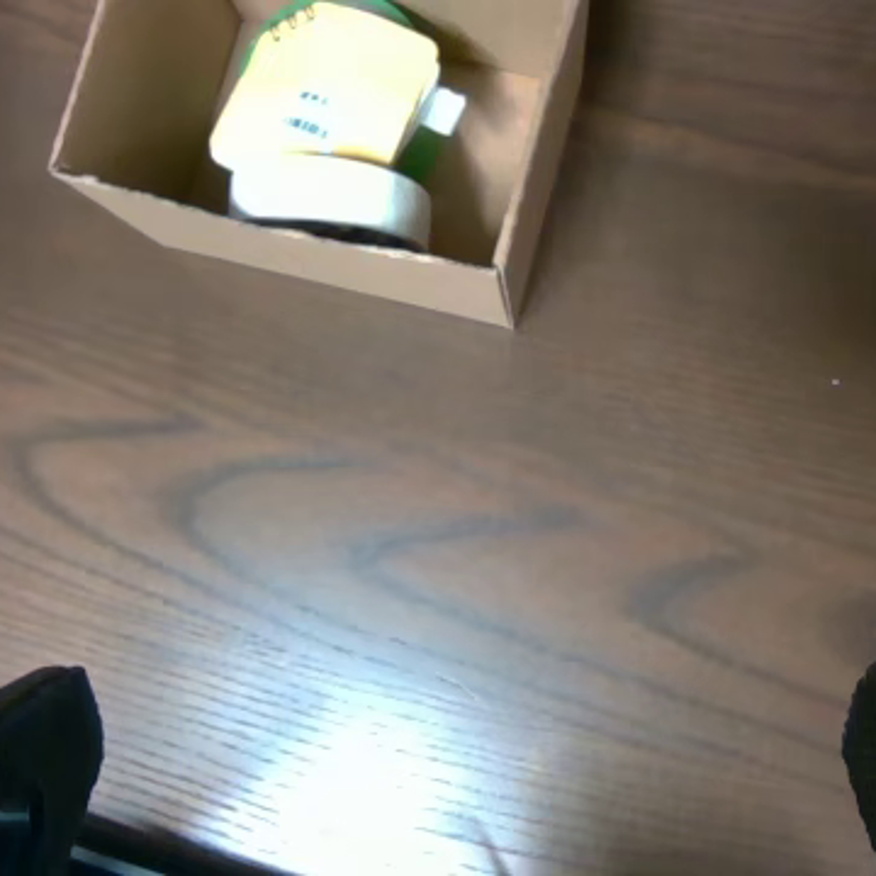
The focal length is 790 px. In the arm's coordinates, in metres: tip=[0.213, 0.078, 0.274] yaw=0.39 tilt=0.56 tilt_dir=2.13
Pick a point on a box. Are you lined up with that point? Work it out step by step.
Box: at (164, 47)
Where the gripper would land: (532, 582)
Gap right in the image ≈ -0.166 m
Gap up in the image ≈ 0.241 m
Image right, in the arm's axes = (cos(yaw), sin(yaw)) = (cos(0.39), sin(0.39)) = (0.925, 0.380)
Image up, in the arm's axes = (-sin(yaw), cos(yaw)) = (-0.380, 0.925)
Move = gap right * image right + gap up * image up = -0.166 * (0.925, 0.380) + 0.241 * (-0.380, 0.925) = (-0.245, 0.160) m
Target = tip + move = (0.213, 0.078) + (-0.245, 0.160) = (-0.032, 0.238) m
Distance to move = sqrt((-0.245)^2 + 0.160^2) = 0.293 m
Lined up (within 0.02 m)? 0.293 >= 0.02, so no
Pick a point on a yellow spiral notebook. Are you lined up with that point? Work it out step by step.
Yellow spiral notebook: at (337, 83)
Where the gripper would land: (532, 582)
Gap right in the image ≈ -0.071 m
Gap up in the image ≈ 0.193 m
Image right, in the arm's axes = (cos(yaw), sin(yaw)) = (cos(0.39), sin(0.39)) = (0.925, 0.380)
Image up, in the arm's axes = (-sin(yaw), cos(yaw)) = (-0.380, 0.925)
Move = gap right * image right + gap up * image up = -0.071 * (0.925, 0.380) + 0.193 * (-0.380, 0.925) = (-0.139, 0.152) m
Target = tip + move = (0.213, 0.078) + (-0.139, 0.152) = (0.074, 0.230) m
Distance to move = sqrt((-0.139)^2 + 0.152^2) = 0.206 m
Lined up (within 0.02 m)? 0.206 >= 0.02, so no
